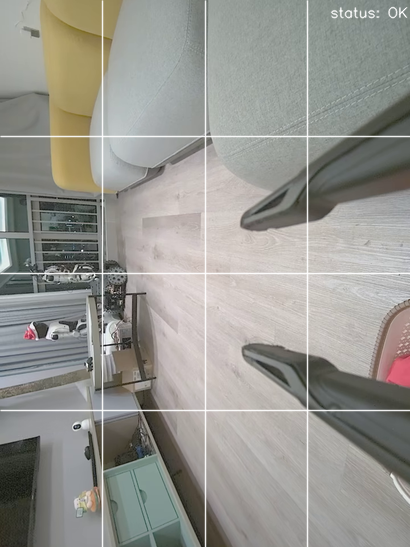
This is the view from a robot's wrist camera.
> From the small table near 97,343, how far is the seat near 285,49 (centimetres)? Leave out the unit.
220.0
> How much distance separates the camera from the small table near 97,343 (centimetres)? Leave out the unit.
217.3
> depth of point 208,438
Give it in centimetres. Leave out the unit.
146.8
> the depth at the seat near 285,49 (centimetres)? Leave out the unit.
34.1
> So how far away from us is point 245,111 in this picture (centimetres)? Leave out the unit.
43.1
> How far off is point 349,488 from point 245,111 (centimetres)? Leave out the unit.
88.3
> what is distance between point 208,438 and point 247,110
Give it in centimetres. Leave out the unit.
152.6
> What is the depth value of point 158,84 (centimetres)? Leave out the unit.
81.4
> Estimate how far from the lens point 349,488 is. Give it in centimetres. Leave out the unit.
68.8
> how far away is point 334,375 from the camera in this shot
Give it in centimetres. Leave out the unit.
8.5
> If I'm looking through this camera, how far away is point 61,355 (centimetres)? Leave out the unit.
357.0
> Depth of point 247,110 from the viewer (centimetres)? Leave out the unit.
42.2
